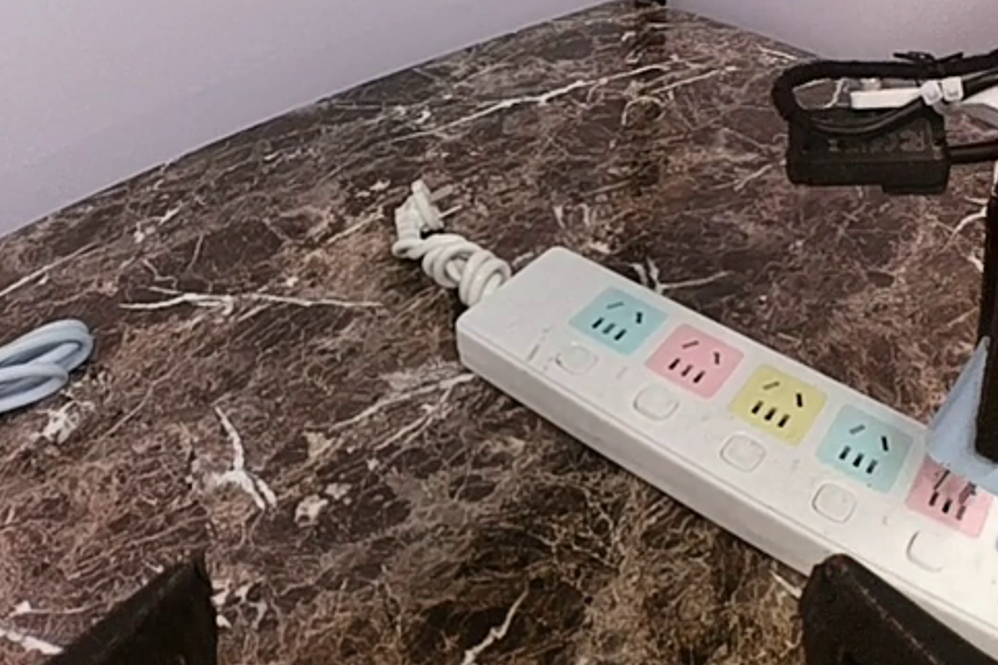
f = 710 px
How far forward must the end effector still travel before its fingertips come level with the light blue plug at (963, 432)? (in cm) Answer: 9.3cm.
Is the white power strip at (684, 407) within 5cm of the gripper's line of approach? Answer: No.
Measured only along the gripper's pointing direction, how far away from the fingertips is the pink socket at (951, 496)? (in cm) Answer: 10.2cm.
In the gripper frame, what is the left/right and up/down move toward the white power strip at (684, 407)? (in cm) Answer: 7.1cm to the right, 8.9cm down.
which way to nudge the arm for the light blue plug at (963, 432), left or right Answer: Right.
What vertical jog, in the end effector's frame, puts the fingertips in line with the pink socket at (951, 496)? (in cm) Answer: 9.6cm down.
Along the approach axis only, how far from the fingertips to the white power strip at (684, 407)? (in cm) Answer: 16.2cm.
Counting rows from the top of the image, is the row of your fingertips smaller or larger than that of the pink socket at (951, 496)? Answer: Larger.
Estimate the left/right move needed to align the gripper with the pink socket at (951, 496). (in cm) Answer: 17.1cm to the right.
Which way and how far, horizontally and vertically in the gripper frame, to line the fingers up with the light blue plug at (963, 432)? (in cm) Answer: 15.3cm to the right, 5.4cm down.
